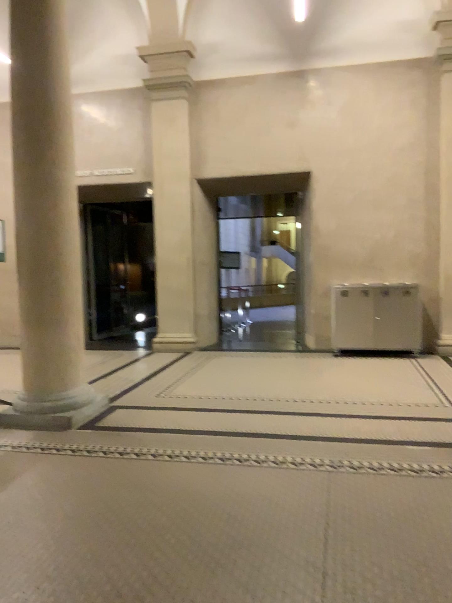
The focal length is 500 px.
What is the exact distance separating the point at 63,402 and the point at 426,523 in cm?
311

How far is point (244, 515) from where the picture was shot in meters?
2.67

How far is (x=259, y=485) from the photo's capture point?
3.04 meters

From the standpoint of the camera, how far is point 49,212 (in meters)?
4.27

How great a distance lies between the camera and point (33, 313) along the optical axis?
4367mm

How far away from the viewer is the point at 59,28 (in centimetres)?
423

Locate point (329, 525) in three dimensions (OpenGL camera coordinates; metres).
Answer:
(0.53, -1.17, -2.55)

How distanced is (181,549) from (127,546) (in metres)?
0.26

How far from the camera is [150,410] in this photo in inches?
183

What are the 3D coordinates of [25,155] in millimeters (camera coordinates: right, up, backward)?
(-1709, 1196, -4305)

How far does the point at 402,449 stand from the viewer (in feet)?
11.6

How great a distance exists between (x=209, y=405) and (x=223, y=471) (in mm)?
1520

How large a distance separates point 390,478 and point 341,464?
0.35 metres

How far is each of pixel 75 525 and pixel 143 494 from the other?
0.45m

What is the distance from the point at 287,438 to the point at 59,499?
174cm

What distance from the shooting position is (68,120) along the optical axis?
4.30m

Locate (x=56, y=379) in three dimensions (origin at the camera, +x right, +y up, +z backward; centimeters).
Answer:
(-146, -73, -435)

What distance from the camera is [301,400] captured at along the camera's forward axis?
479cm
